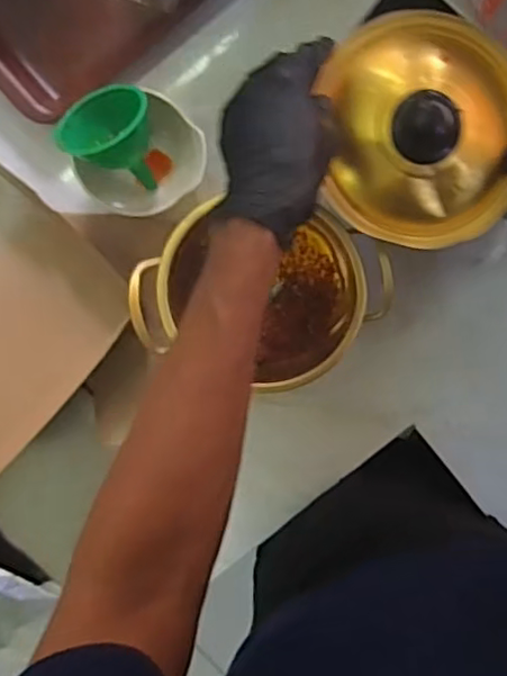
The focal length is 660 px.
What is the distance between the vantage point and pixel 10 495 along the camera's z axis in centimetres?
74.6

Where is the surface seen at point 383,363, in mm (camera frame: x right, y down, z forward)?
(134, 25, 646)

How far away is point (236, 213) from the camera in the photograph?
1.371ft

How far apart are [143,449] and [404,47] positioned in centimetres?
35.5

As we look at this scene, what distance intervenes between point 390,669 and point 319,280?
34.8 centimetres

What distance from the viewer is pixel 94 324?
67.0cm

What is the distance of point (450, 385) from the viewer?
2.089ft

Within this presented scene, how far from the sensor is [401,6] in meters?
0.486

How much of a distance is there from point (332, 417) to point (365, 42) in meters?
0.351

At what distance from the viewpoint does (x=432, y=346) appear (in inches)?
24.91

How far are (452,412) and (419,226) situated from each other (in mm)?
222

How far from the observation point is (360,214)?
50.5 cm

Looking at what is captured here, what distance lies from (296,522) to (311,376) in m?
0.157

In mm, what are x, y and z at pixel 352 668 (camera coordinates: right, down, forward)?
(66, 209, 416)

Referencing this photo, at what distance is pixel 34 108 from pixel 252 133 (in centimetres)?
27.7

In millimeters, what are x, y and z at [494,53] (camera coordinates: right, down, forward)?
(188, -222, 478)

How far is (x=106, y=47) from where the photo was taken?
0.629 m

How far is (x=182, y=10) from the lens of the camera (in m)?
0.618

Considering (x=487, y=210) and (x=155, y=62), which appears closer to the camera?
(x=487, y=210)
